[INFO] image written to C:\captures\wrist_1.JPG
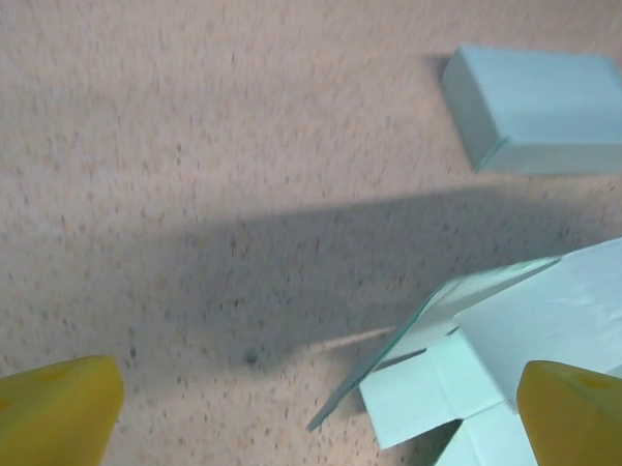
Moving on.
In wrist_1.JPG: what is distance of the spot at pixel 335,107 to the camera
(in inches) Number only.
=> 13.0
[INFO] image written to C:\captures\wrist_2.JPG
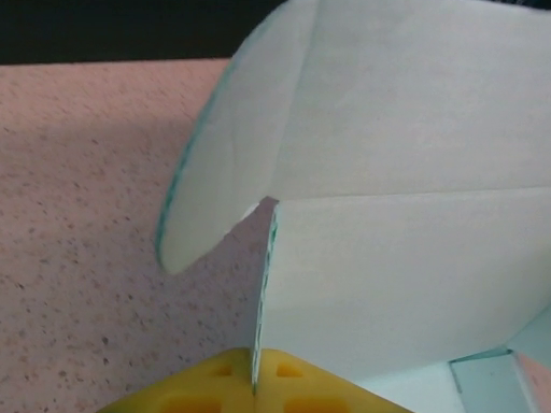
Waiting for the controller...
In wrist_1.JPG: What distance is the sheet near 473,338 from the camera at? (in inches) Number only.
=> 6.0
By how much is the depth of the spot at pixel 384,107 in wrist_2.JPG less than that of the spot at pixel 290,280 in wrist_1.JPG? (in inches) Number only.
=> 7.2
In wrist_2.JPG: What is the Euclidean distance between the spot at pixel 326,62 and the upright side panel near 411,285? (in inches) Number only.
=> 3.7
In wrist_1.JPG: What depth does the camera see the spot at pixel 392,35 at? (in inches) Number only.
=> 15.3
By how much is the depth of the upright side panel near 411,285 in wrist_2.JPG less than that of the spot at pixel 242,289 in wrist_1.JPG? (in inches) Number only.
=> 4.4
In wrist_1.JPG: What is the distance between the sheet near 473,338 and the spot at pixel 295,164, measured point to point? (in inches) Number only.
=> 7.3
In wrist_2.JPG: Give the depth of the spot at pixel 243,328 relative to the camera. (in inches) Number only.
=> 10.0
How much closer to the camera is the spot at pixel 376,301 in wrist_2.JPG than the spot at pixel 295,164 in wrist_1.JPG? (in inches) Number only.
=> 6.3
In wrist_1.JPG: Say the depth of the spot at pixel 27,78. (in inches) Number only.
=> 11.4
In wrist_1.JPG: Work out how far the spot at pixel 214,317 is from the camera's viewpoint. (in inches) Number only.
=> 9.3
